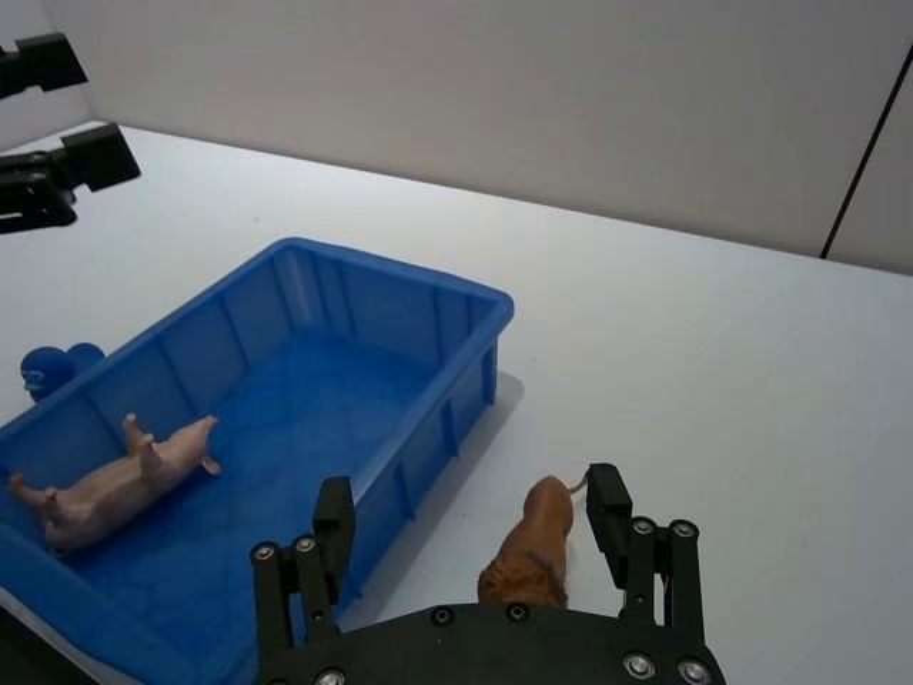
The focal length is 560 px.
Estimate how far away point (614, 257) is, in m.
0.48
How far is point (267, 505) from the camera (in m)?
0.30
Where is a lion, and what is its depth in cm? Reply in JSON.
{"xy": [535, 548], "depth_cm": 22.7}
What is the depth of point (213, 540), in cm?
29.1
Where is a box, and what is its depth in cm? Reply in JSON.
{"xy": [387, 273], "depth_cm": 35.4}
